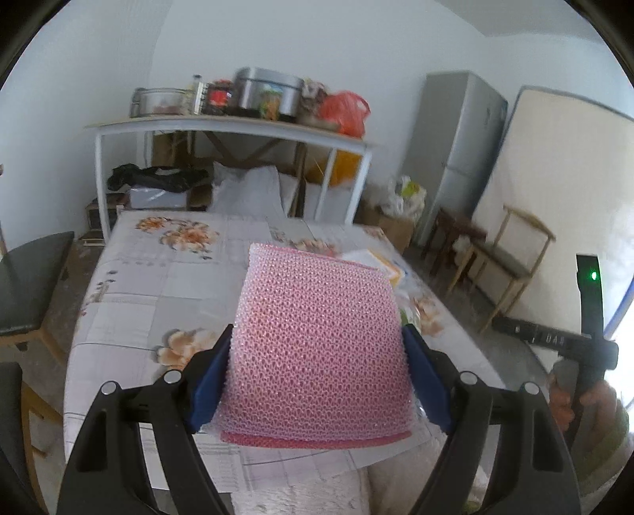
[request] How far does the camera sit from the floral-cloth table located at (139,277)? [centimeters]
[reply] 31.1
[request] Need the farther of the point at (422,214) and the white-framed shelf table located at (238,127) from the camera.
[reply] point at (422,214)
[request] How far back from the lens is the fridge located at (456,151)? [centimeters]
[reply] 148.6
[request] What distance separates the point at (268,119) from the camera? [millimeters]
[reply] 669
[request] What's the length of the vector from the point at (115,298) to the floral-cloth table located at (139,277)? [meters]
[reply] 0.058
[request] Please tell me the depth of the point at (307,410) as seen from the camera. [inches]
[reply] 3.2
